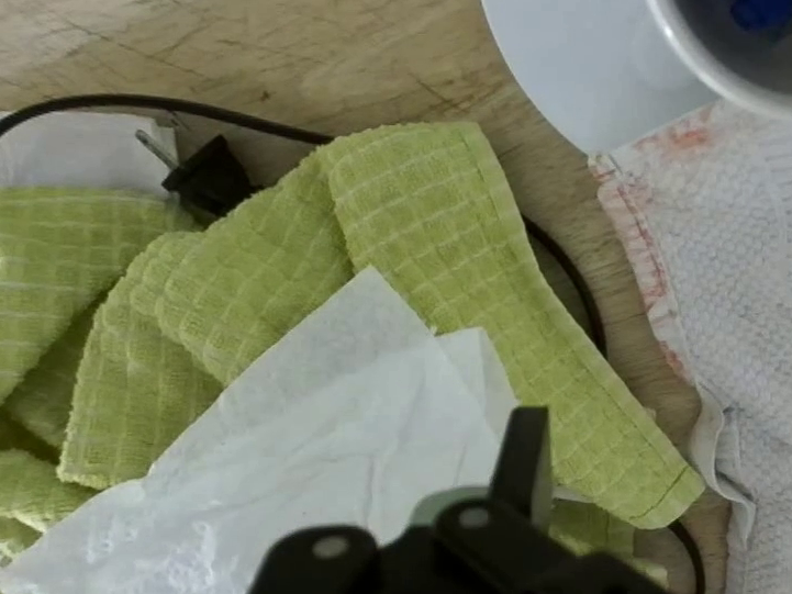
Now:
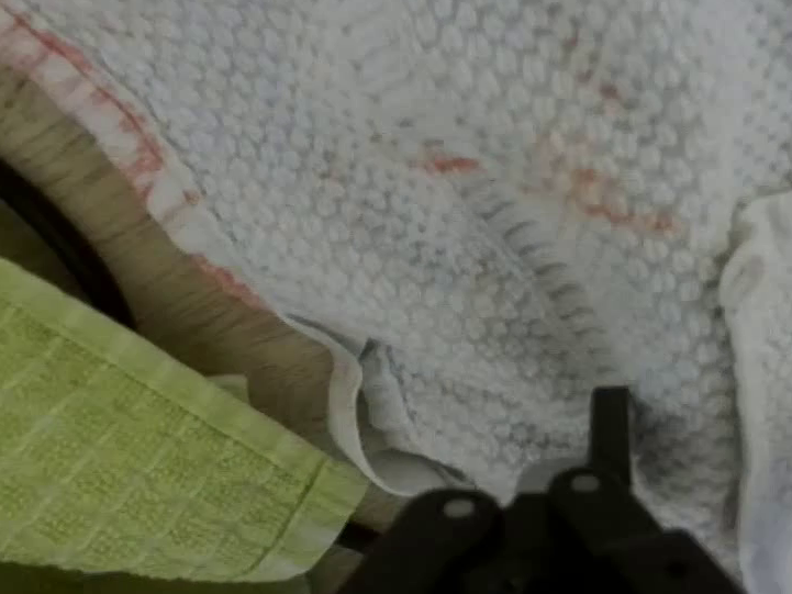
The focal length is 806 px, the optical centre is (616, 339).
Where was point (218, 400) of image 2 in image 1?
[646, 420]
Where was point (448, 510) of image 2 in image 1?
on the gripper
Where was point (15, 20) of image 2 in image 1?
[636, 222]
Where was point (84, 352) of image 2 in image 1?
[593, 379]
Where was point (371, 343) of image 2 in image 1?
[730, 407]
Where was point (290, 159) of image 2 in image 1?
[726, 305]
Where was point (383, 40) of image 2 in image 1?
out of view
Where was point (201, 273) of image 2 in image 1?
[655, 350]
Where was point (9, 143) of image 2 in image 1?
[587, 268]
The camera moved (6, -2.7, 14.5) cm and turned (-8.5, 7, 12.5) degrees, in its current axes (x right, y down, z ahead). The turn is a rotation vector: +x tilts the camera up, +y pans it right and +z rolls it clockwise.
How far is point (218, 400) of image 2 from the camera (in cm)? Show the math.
Same point in image 1: (646, 420)
Lens distortion: small
With the camera's turn undone = (646, 420) rotated by (8.5, -7, -12.5) degrees = (552, 303)
Disparity in x = 552 - 218 = 334 px
Pixels from centre = 552 - 616 = -64 px
Depth = (focal length · move right - pixels from centre · move ahead) / disparity = (806 · 6 - (-64) · 14.5) / 334 = (4836 - (-928)) / 334 = 5764 / 334 = 17.3 cm
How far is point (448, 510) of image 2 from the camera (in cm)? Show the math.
Same point in image 1: it moves with the camera, so can't triangulate
Depth ≈ 11.4 cm
